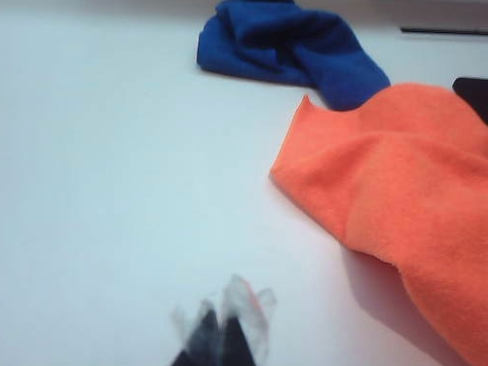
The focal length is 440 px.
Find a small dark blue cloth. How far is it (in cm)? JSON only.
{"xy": [261, 37], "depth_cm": 46.2}
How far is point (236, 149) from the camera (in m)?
0.385
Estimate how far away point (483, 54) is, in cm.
57.5
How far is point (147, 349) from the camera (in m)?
0.256
